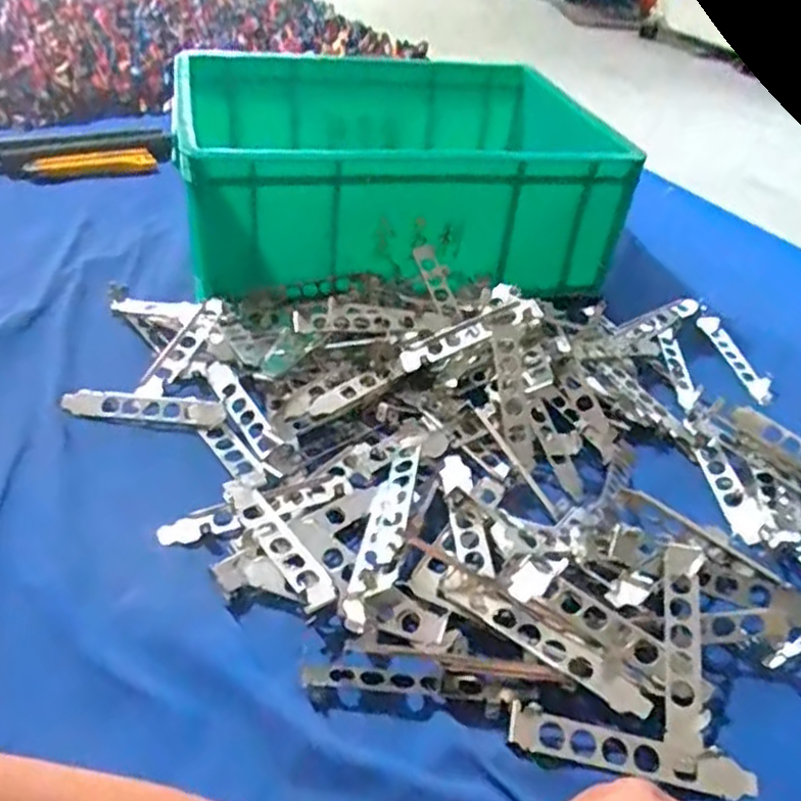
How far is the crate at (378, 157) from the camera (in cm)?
75.1
